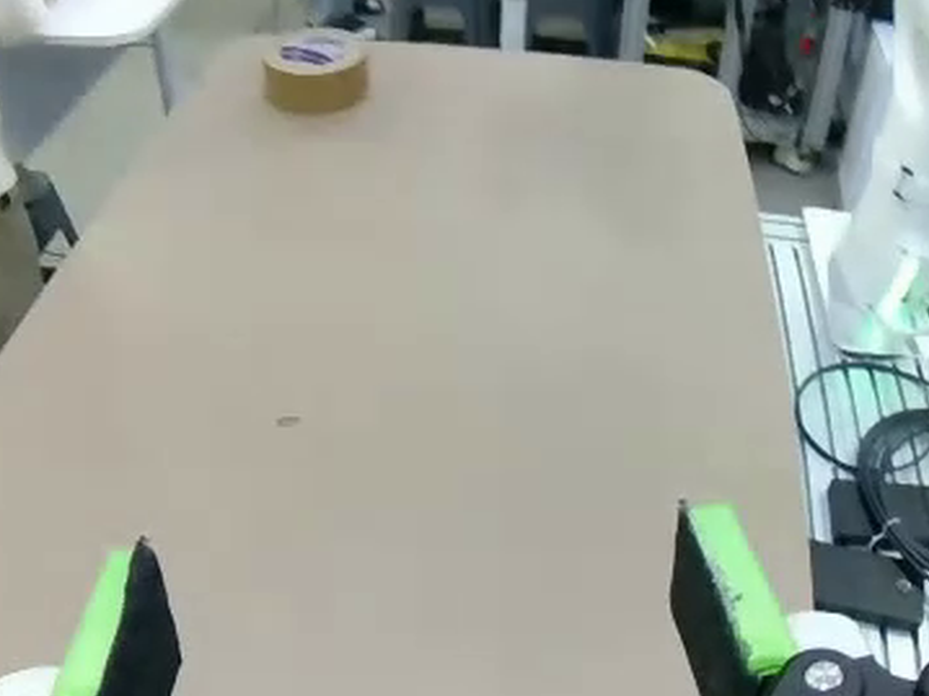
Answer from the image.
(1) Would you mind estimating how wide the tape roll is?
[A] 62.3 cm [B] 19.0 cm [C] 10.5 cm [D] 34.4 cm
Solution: C
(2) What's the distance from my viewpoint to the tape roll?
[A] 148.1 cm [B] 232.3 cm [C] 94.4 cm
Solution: C
